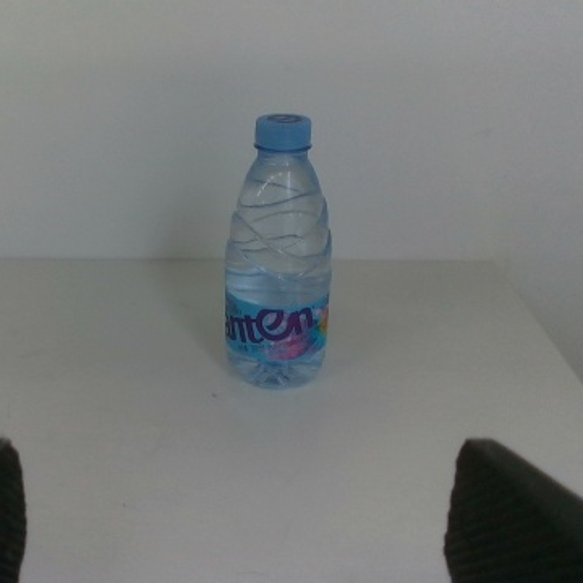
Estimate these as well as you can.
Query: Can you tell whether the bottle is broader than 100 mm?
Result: No.
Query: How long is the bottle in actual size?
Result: 166 mm.
